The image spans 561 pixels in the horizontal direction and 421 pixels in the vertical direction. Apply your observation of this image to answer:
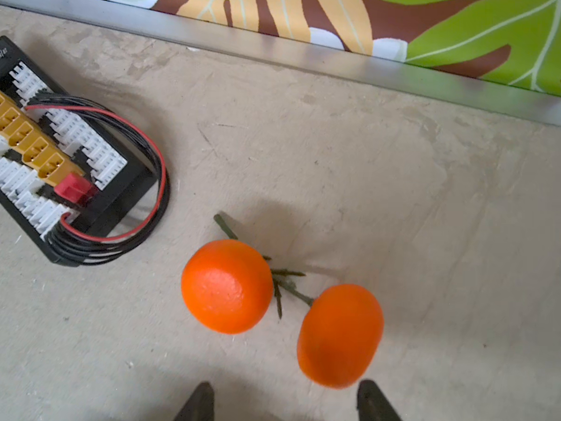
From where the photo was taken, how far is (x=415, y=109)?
0.638 ft

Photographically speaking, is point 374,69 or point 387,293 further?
point 374,69

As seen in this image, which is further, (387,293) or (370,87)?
(370,87)

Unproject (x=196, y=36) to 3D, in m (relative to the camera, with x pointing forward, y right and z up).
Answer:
(0.235, -0.061, 0.118)

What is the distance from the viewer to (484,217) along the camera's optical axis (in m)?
0.173

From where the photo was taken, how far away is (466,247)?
0.556 ft

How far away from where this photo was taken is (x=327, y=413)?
15.2cm

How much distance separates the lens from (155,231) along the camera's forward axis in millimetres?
183

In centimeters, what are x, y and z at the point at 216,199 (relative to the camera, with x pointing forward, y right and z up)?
(18.6, -3.8, 0.6)

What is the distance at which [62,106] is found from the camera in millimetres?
179

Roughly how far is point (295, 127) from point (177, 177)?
0.077 m

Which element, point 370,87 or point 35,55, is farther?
point 35,55

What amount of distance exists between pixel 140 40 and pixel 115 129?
0.075m

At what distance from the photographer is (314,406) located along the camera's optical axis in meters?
0.153

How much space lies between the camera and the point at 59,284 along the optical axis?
17.9 cm

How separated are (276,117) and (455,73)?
131 mm

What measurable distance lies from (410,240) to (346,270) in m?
0.039

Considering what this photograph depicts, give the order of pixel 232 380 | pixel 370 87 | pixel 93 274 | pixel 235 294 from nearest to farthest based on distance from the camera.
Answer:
pixel 235 294 < pixel 232 380 < pixel 93 274 < pixel 370 87

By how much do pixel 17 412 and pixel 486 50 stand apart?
13.03 inches

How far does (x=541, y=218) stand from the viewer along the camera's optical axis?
0.171 m

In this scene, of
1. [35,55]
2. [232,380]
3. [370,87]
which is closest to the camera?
[232,380]

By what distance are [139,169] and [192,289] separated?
0.075 m

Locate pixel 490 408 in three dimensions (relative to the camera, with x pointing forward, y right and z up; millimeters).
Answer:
(148, 101, -89)
